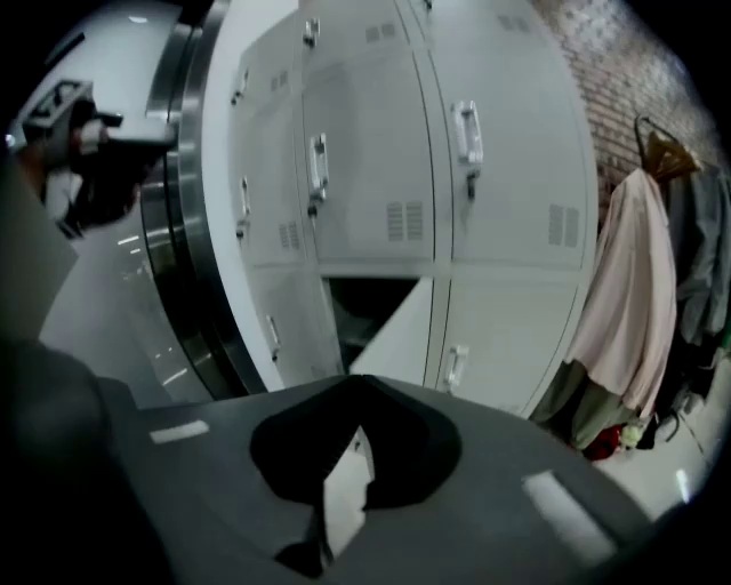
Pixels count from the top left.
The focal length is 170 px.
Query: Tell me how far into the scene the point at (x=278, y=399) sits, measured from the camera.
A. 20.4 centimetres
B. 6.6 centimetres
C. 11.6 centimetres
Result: B. 6.6 centimetres
